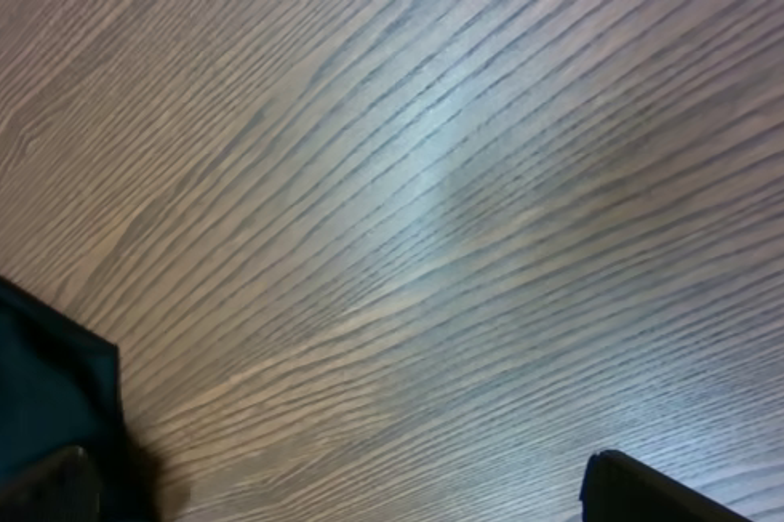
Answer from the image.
The distance between the camera and the black garment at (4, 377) comes out to 38.6cm.
Measured sideways from the fingers, the position of the black garment is 25.3cm left.
